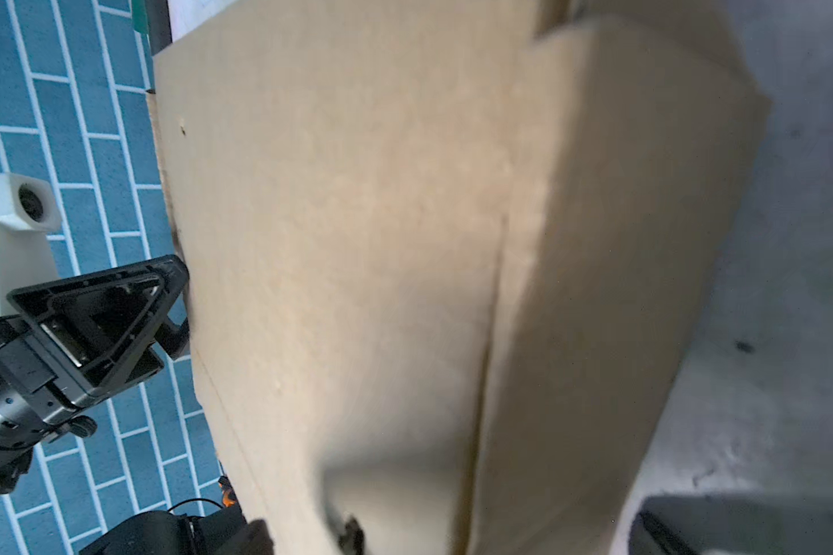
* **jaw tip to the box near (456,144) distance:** 85 mm
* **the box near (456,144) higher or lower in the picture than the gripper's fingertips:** higher
